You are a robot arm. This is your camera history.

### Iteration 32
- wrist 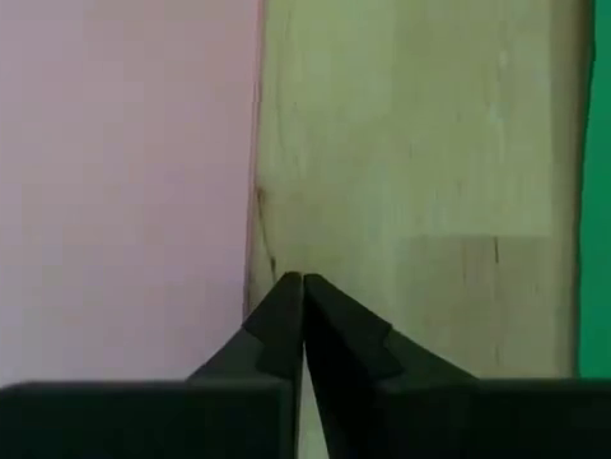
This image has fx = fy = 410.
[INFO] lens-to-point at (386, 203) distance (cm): 11.3

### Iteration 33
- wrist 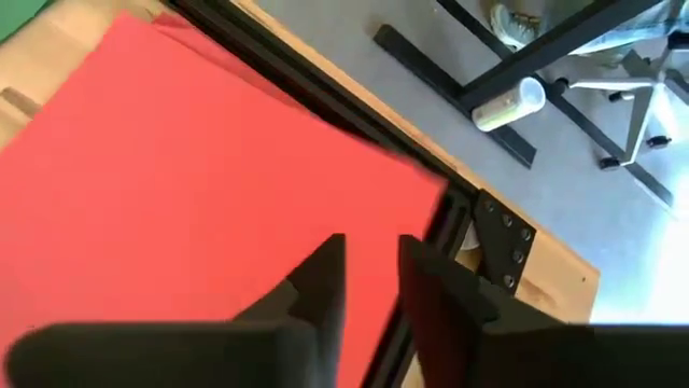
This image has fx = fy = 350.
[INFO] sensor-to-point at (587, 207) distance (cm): 135.4
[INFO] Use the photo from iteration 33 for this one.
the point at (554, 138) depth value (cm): 135.7
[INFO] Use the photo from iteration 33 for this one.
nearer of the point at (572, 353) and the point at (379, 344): point at (572, 353)
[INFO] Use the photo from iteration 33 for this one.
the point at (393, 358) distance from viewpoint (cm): 24.1
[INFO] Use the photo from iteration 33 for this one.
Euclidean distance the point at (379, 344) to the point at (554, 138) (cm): 140.1
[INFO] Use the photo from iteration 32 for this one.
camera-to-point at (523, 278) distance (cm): 11.8
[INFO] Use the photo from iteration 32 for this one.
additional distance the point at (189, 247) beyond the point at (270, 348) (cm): 3.9
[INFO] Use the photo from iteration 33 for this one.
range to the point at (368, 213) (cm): 26.0
